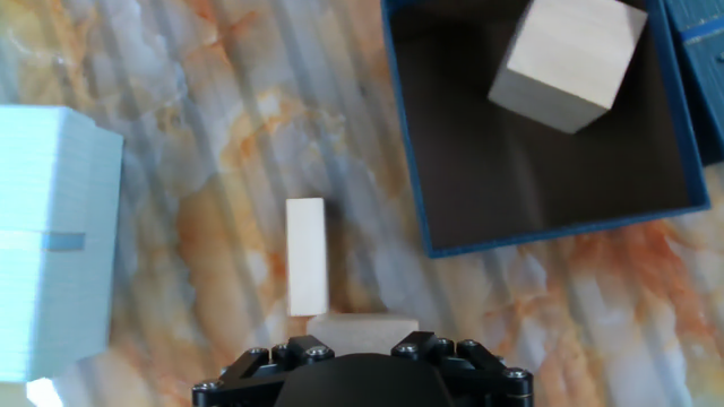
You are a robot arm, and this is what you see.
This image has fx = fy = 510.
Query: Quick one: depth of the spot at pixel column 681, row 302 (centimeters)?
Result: around 32.6 centimeters
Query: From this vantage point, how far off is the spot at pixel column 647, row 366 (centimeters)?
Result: around 32.4 centimeters
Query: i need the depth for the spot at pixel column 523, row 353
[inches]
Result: around 13.0 inches
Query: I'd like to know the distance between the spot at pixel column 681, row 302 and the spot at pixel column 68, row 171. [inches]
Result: around 14.9 inches
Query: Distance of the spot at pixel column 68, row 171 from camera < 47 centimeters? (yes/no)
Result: yes
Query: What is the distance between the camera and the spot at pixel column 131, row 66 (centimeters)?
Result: around 35.6 centimeters
